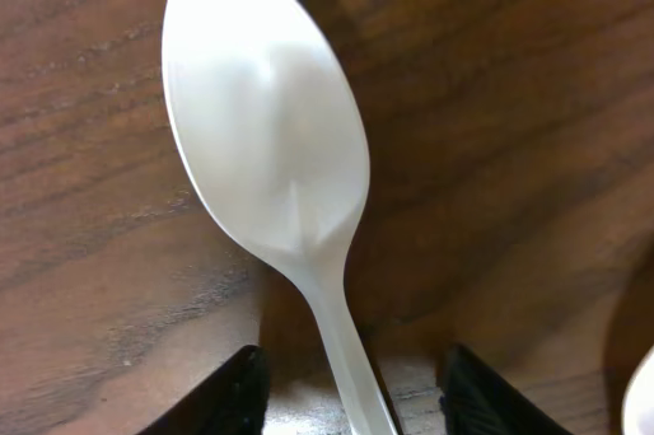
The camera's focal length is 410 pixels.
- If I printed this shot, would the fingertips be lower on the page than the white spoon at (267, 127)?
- Yes.
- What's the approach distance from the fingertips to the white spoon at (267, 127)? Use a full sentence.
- Looking down the gripper's axis, the fingertips are behind the white spoon at (267, 127) by 1.7 centimeters.
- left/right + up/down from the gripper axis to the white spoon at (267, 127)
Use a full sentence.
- To point right at the white spoon at (267, 127), I need to shift 1.7 centimeters to the left and 5.4 centimeters up.
